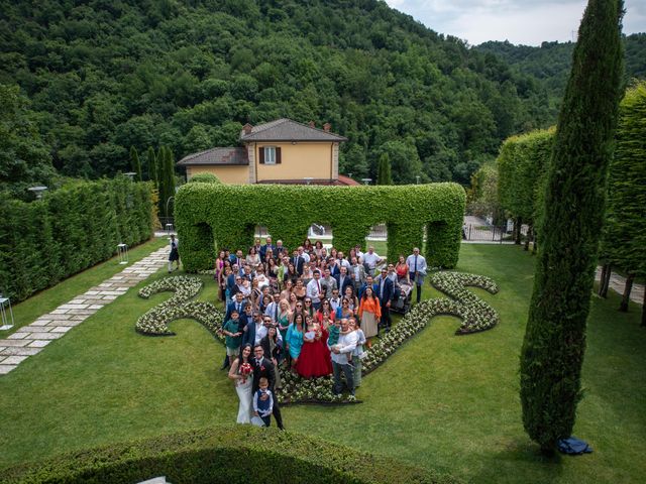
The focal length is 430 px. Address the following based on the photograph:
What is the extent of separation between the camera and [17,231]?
16.0 meters

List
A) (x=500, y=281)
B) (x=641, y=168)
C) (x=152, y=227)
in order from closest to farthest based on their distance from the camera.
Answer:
1. (x=641, y=168)
2. (x=500, y=281)
3. (x=152, y=227)

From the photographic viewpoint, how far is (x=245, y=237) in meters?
19.1

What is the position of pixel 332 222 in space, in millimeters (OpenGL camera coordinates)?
(411, 845, -18516)

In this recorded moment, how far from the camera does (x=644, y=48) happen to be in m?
40.9

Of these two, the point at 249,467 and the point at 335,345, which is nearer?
the point at 249,467

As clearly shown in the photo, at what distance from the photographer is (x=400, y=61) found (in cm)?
7450

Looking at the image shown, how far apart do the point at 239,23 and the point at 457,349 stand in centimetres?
7553

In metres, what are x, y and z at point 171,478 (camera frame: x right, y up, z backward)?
(-2.34, -3.65, -6.66)

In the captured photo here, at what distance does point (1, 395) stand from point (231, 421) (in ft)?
18.9

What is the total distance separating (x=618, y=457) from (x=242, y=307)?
824 centimetres

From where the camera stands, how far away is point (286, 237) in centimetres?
1884

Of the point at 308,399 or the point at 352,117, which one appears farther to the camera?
the point at 352,117

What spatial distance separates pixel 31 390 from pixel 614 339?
52.1 ft

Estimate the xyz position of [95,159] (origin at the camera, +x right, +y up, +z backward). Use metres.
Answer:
(-28.73, 10.38, -54.47)

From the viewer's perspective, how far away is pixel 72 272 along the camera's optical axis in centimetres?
1995

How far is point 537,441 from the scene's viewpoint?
7.49m

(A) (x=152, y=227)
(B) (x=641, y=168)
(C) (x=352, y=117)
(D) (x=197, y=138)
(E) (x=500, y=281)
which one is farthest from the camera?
(C) (x=352, y=117)

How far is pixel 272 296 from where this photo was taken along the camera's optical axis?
11242 millimetres

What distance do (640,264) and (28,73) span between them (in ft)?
216

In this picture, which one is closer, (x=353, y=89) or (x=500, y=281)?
(x=500, y=281)

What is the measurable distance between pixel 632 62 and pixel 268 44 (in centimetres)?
5010

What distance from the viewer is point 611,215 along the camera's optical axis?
13828 mm
